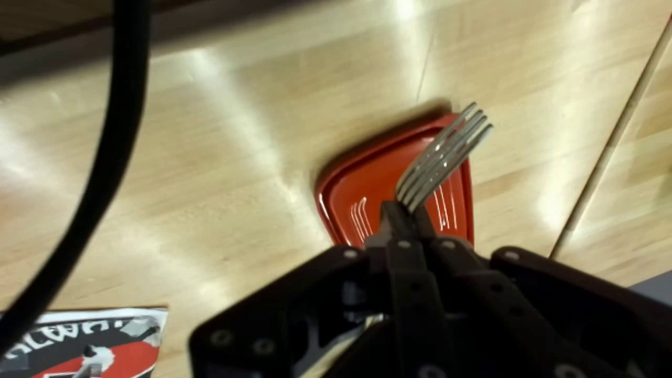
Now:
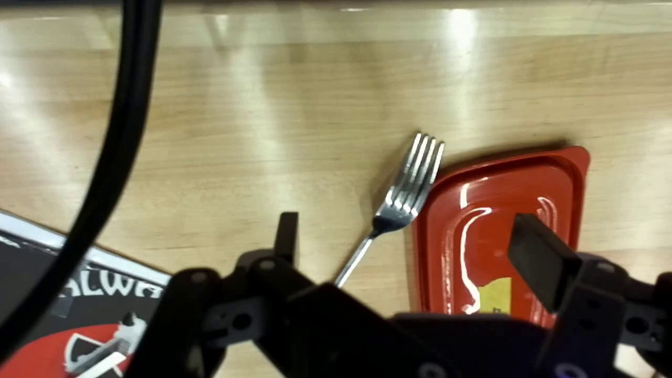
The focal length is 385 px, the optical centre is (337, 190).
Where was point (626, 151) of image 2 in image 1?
[499, 98]
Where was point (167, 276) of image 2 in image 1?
[109, 310]
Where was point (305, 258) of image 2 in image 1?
[231, 261]
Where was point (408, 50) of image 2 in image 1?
[260, 73]
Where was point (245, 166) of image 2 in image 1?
[138, 213]
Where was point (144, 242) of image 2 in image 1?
[71, 296]
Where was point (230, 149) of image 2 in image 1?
[115, 205]
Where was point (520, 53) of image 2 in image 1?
[376, 44]
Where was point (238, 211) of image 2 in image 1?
[149, 248]
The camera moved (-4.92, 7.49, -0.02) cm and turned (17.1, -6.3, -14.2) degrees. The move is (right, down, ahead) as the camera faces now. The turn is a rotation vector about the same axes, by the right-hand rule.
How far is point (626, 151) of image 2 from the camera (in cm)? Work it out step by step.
In image 1: (499, 98)
Lens distortion: small
Without the rotation = (499, 98) rotated by (-17.1, 6.3, 14.2) degrees = (553, 261)
Disparity in y = 261 - 151 = 110 px
Pixels from centre = 261 - 190 = 71 px
Depth = (focal length * move down - pixels from centre * move ahead) / disparity = (385 * 7.49 - 71 * (-0.02)) / 110 = (2883.65 - (-1.42)) / 110 = 2885.07 / 110 = 26.2 cm
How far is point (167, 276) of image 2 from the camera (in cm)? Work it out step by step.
In image 1: (109, 310)
Lens distortion: small
Without the rotation = (109, 310) rotated by (-17.1, 6.3, 14.2) degrees = (101, 376)
Disparity in y = 376 - 276 = 100 px
Pixels from centre = 376 - 190 = 186 px
Depth = (focal length * move down - pixels from centre * move ahead) / disparity = (385 * 7.49 - 186 * (-0.02)) / 100 = (2883.65 - (-3.72)) / 100 = 2887.37 / 100 = 28.9 cm
